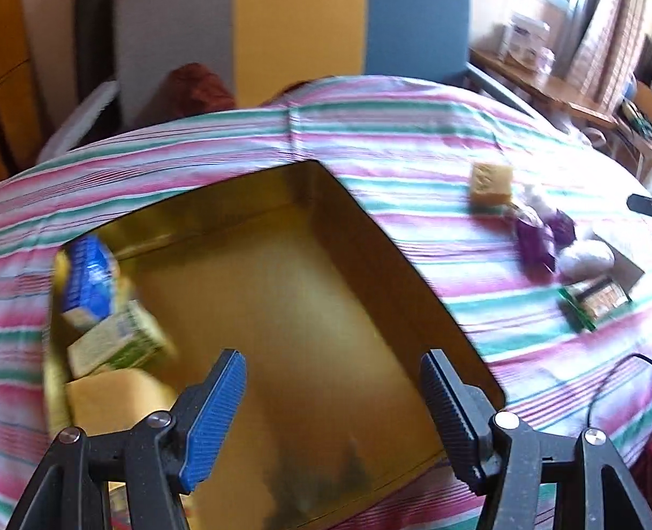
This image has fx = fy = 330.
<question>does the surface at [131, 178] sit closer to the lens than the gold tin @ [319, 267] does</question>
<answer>No</answer>
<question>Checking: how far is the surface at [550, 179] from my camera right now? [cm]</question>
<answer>Looking through the camera, the surface at [550, 179] is about 46.1 cm away.</answer>
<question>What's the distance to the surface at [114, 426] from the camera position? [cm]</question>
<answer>Judging by eye, the surface at [114, 426] is 15.8 cm from the camera.</answer>
